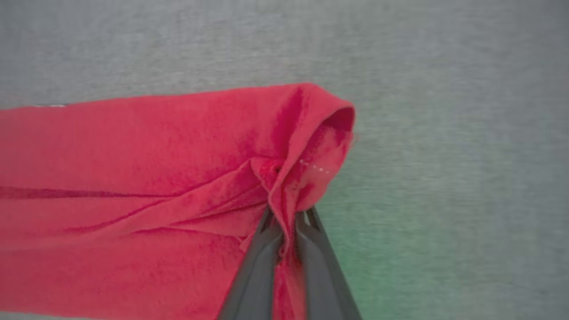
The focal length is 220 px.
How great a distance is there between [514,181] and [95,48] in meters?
0.277

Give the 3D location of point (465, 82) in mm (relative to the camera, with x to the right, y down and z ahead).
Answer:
(103, -53, 122)

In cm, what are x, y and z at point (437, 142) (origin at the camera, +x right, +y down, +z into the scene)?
(8.5, -1.9, 12.0)

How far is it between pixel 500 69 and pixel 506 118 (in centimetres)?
3.0

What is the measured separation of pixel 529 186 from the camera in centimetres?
11.6

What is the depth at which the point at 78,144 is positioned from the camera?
0.119 metres

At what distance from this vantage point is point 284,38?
0.133 m

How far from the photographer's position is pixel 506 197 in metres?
0.116

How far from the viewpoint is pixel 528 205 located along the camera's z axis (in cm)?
11.6

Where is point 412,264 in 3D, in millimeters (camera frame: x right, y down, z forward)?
(71, 49, 120)

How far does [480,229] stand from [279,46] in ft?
0.514

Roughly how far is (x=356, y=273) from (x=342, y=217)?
0.105 feet

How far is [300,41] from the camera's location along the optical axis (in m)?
0.132

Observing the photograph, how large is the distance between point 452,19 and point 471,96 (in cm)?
4.9

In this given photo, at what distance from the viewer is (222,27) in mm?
138

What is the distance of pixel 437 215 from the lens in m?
0.119

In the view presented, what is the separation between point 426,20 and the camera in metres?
0.127

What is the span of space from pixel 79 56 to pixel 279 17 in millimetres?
144
